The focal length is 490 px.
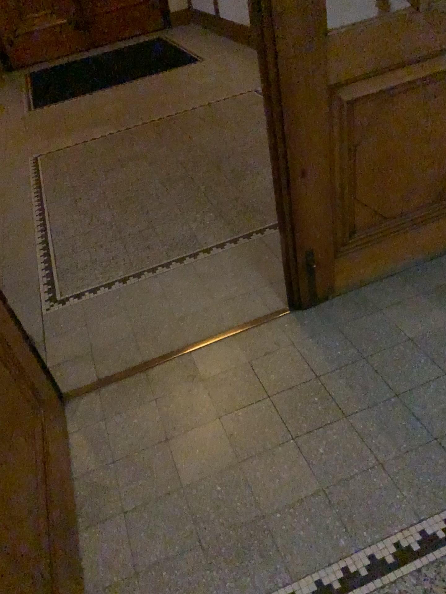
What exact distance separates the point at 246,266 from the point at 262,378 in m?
0.75

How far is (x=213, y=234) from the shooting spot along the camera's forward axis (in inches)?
110

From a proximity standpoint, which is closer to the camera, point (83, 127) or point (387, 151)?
point (387, 151)

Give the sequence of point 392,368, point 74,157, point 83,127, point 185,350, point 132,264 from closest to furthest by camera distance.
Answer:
point 392,368
point 185,350
point 132,264
point 74,157
point 83,127

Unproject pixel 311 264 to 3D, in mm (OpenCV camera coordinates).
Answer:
(371, -109, 2039)

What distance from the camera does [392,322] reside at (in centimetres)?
199

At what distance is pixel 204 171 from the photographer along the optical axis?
347 centimetres

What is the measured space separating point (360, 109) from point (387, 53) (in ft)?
0.62

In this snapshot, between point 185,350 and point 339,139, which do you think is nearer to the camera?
point 339,139

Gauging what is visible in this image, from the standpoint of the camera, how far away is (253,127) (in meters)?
3.98

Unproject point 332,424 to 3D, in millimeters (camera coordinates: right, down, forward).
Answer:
(378, 459, 1683)

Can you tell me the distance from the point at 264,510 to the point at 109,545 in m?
0.48

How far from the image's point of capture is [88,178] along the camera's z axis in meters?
3.75

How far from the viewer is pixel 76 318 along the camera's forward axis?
2.42 meters

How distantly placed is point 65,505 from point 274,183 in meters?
1.26

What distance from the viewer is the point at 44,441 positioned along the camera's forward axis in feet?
5.00

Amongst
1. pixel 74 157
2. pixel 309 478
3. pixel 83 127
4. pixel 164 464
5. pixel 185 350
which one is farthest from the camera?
pixel 83 127

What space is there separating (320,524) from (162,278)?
1475 millimetres

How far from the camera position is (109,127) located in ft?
15.3

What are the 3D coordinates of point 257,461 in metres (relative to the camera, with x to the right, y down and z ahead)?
(0.12, 0.56, 1.62)

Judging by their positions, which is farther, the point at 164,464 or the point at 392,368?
the point at 392,368

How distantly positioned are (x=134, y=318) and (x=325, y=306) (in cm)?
89

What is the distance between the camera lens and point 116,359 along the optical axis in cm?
212
